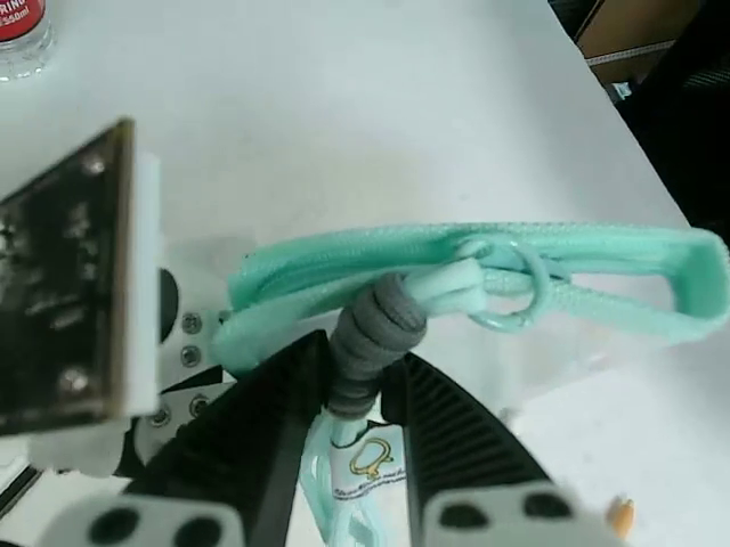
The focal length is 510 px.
Question: Between the spot at pixel <550, 418> and the spot at pixel <362, 211>, how far is it (millimeters)?
Answer: around 195 mm

Question: How far is the spot at pixel <362, 211> from me, looking through this camera (millimeters)?
Answer: around 362 mm

Question: what depth is the spot at pixel <420, 147> at
[millimeters]
Answer: around 393 mm

